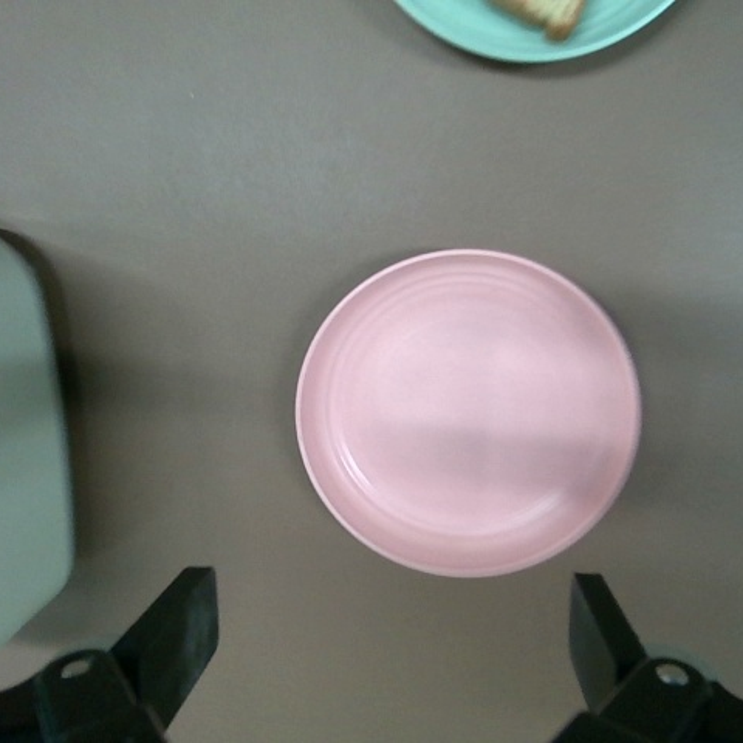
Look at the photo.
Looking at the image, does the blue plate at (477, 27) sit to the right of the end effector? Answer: Yes
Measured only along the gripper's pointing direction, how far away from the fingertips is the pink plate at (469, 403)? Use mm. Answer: 208 millimeters in the pointing direction.
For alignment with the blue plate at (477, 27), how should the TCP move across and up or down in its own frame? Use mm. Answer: Go 34 millimeters right and 230 millimeters up.
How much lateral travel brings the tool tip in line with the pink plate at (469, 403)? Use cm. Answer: Maybe 3.3 centimeters right.
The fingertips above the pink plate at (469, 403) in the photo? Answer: No.
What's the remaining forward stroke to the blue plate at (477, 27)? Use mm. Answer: 165 millimeters in the pointing direction.
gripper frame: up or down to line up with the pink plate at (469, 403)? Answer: Go up.
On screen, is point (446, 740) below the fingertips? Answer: Yes.
